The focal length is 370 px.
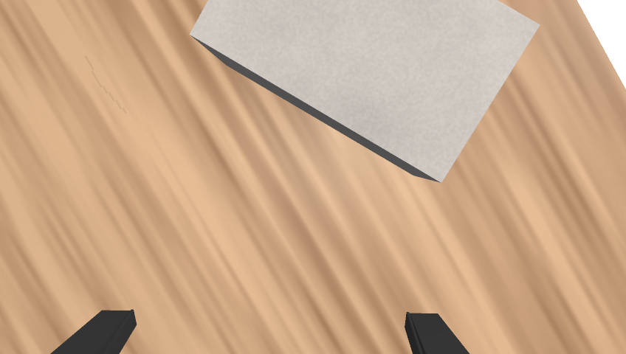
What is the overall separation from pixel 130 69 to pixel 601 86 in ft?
0.461

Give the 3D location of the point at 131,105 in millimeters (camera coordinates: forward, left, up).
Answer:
(115, 56, 22)

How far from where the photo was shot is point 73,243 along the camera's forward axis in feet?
0.390

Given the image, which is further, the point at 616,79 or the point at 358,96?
the point at 616,79

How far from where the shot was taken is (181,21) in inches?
4.44

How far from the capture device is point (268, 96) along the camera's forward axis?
0.113m

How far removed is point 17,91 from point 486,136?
5.74 inches

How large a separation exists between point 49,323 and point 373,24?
13.4cm

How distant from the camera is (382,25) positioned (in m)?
0.082

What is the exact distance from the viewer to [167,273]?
118 millimetres

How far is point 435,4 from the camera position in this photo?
8.1 centimetres

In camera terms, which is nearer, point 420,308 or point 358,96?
point 358,96

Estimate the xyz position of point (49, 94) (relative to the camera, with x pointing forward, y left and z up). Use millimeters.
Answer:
(116, 83, 26)

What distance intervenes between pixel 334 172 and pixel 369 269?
0.032m

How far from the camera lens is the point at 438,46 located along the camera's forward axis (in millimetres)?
81

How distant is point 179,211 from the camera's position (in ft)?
0.382

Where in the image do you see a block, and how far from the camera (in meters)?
[376, 66], 0.082 meters

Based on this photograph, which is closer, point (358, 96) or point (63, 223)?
point (358, 96)
